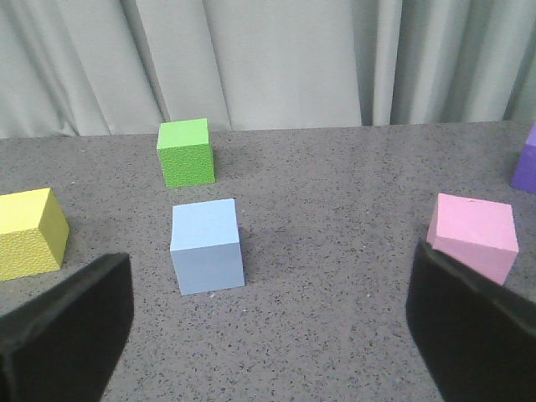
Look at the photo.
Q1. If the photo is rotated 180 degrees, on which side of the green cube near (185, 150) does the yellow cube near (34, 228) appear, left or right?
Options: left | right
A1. right

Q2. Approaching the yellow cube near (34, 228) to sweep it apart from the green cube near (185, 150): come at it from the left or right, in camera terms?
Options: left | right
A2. right

